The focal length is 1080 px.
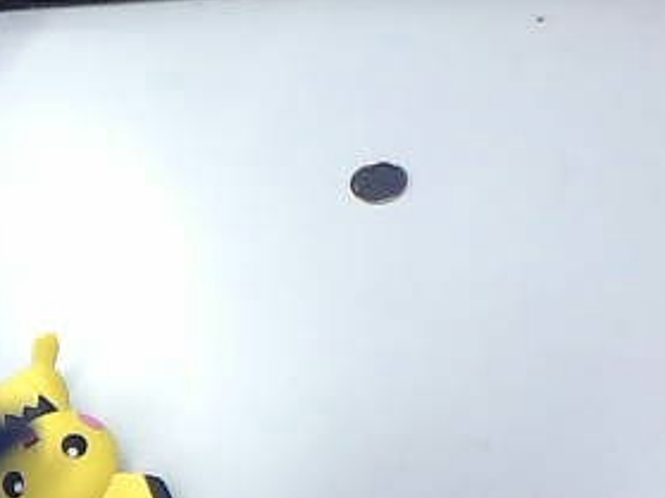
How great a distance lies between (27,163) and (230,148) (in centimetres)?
8.1

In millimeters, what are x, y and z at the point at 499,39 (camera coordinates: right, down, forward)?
(60, -76, 398)

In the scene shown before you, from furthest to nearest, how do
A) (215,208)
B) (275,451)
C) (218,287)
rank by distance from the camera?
(215,208) → (218,287) → (275,451)

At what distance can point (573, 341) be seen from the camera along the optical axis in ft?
1.006

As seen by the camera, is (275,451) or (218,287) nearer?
(275,451)

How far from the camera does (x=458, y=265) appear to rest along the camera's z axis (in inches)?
13.05

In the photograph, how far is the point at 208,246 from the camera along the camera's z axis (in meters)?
0.354

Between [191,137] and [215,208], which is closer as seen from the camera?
[215,208]

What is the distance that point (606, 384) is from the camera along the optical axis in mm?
296

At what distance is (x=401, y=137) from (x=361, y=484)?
5.14 inches

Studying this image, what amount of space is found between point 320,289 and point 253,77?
0.367 feet

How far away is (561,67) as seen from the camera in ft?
1.250

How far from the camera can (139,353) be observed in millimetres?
329

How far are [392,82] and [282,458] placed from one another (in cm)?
15.4

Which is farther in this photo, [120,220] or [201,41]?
[201,41]

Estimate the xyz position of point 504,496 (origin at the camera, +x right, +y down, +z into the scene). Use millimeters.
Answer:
(41, 60, 280)

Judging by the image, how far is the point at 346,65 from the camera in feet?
1.326

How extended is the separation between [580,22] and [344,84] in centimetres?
8.6

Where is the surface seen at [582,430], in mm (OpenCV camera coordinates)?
(62, 45, 289)

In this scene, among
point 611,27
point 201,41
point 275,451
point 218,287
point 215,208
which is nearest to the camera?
point 275,451

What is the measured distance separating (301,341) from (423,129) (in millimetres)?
94

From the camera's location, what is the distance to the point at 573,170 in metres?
0.348

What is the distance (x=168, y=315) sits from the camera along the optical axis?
33.8cm
